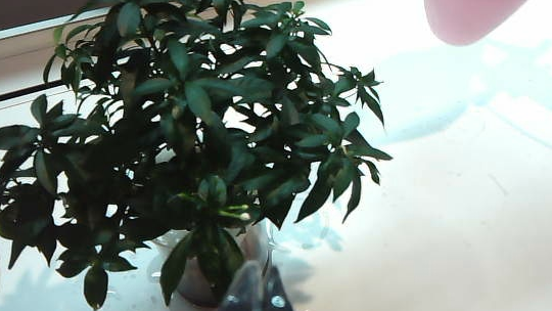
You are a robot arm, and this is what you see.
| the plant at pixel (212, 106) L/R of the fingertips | left |
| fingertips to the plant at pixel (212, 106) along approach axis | 12.6 centimetres |
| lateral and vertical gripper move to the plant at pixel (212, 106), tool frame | left: 3.8 centimetres, then down: 3.2 centimetres |
